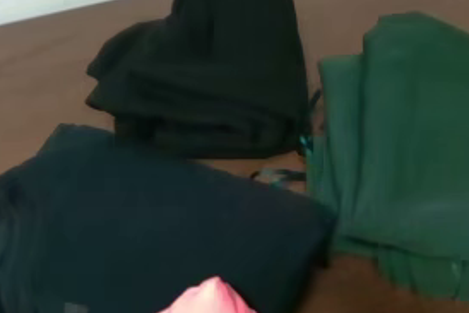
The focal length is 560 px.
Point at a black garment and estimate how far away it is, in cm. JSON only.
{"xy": [201, 89], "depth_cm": 34.4}
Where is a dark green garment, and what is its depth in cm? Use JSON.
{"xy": [451, 173], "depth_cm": 26.2}
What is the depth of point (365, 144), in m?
0.28
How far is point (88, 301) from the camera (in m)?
0.27
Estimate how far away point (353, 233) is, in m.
0.27
